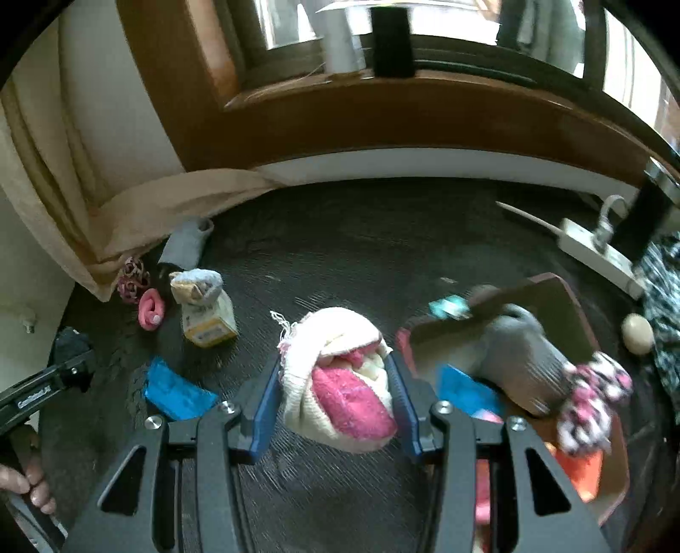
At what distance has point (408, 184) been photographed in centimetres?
35.4

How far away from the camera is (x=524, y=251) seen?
265 mm

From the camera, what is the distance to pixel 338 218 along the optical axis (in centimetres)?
33.4

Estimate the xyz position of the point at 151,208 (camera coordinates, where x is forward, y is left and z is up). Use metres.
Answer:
(0.336, 0.300, 0.135)

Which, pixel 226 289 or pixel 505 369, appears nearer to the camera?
pixel 505 369

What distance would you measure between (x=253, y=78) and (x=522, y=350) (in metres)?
0.491

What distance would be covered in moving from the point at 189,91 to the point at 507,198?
0.496 m

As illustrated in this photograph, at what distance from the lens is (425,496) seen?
0.507 feet

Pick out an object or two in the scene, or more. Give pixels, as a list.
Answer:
- container (565, 297)

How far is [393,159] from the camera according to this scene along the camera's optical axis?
349 millimetres

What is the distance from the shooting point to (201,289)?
210 millimetres

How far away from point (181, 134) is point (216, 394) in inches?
14.59

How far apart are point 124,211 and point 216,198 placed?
0.182 m

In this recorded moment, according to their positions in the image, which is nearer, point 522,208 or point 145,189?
point 522,208

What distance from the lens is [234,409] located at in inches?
2.96

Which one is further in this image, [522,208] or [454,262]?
[522,208]

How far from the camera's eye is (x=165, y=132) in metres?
0.288

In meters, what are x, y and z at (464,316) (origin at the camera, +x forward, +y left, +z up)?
(0.180, -0.098, -0.019)
